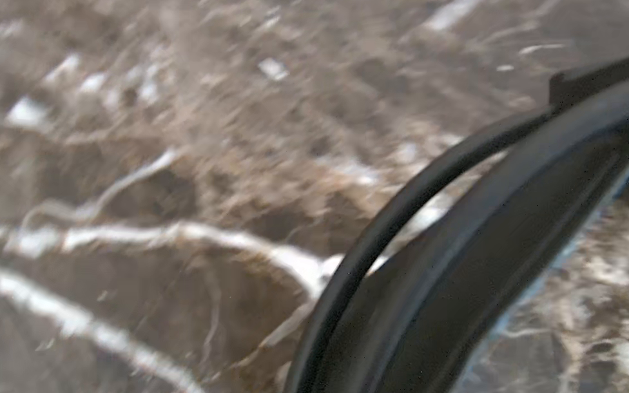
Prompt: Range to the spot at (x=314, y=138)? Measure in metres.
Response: 0.131 metres

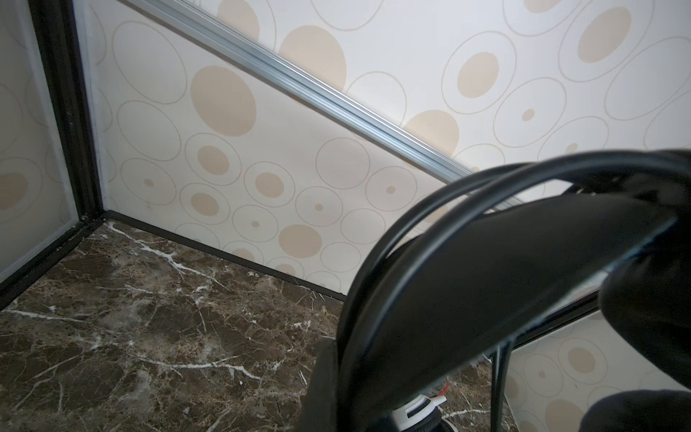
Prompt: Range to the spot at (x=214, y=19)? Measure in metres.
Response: 0.316 metres

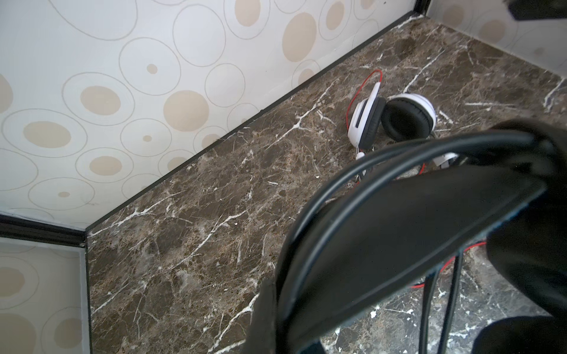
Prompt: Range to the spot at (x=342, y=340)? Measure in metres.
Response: 0.319 metres

